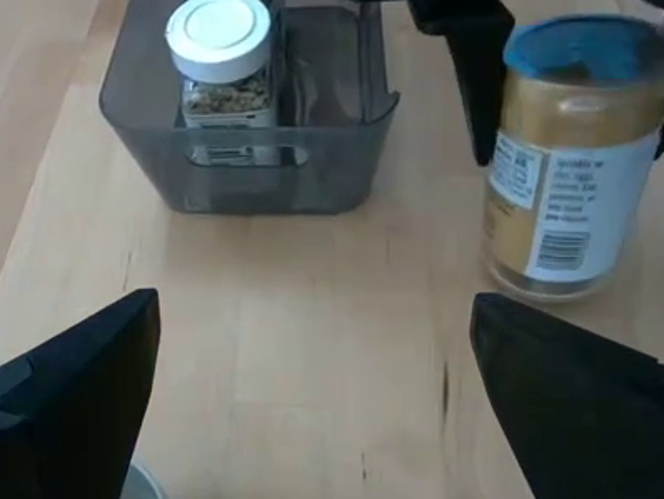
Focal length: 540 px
- What length does the round jar have? No need to be exact.
- about 12 cm
- How wide do my fingers need to spread to hold the round jar? No need to be exact.
- about 5 cm
